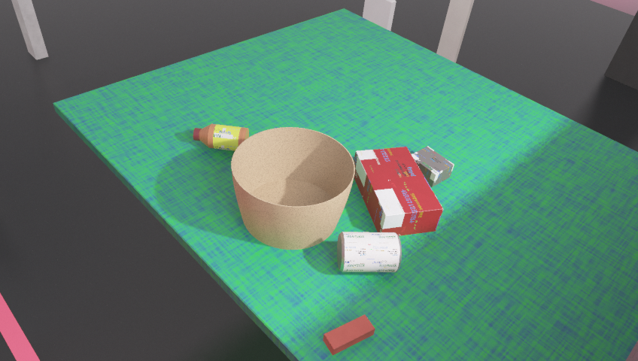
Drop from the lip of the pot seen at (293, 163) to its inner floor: 5.1 inches
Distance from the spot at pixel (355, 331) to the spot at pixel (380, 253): 5.8 inches
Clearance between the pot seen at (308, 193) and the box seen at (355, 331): 7.1 inches
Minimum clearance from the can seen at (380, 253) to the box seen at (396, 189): 1.2 inches
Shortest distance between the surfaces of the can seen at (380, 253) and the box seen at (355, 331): 3.5 inches
